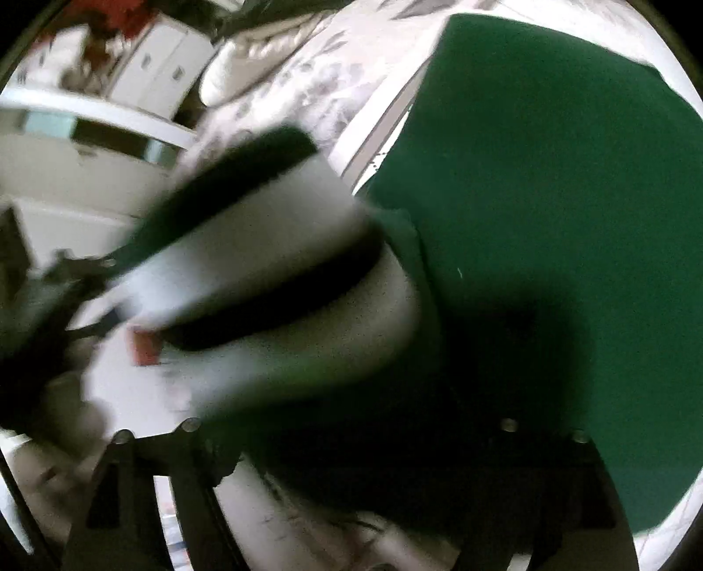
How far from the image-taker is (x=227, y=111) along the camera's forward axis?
1.199 ft

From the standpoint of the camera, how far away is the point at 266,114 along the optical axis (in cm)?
29.6

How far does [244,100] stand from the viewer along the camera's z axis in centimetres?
33.7

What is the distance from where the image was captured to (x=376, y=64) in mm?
210
